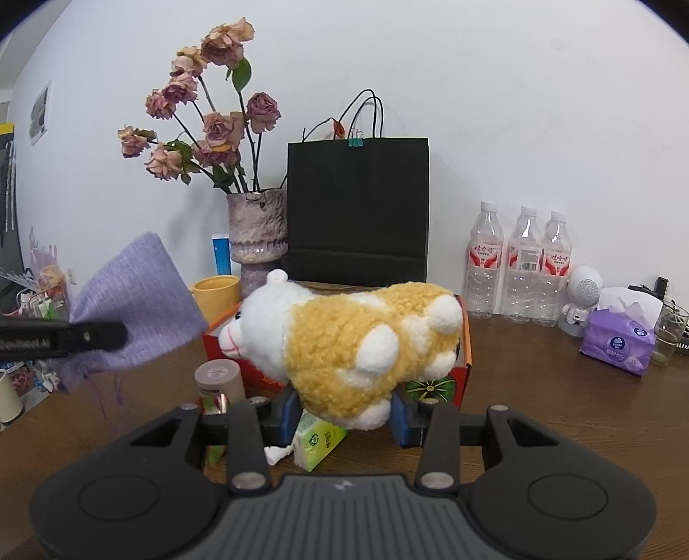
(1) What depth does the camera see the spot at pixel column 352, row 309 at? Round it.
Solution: It's 12 centimeters away.
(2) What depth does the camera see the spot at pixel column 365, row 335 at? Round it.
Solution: It's 11 centimeters away.
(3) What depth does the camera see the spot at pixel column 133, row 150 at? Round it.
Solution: It's 51 centimeters away.
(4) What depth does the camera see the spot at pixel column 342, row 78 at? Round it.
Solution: It's 54 centimeters away.
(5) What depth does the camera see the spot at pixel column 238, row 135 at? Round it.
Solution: It's 48 centimeters away.
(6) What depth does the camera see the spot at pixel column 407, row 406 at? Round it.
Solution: It's 10 centimeters away.
